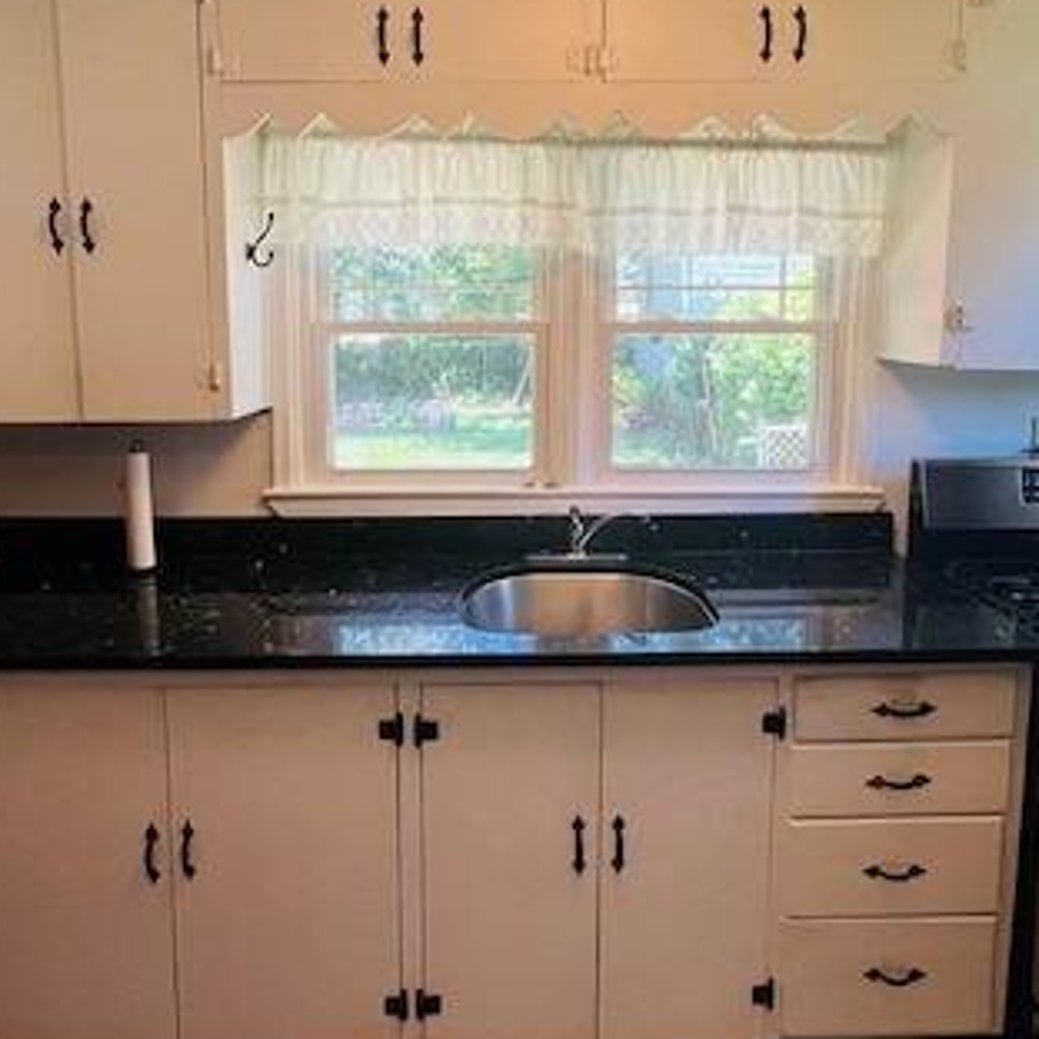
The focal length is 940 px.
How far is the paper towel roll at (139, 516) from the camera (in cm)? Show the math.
Edges: (135, 441), (143, 574)
Real span ≈ 32.1 cm
Span in pixels = √((143 − 135)² + (574 − 441)²) = 133 px
Distance from the camera = focal length × real span / span in pixels = 940 × 32.1 / 133 = 226.9 cm
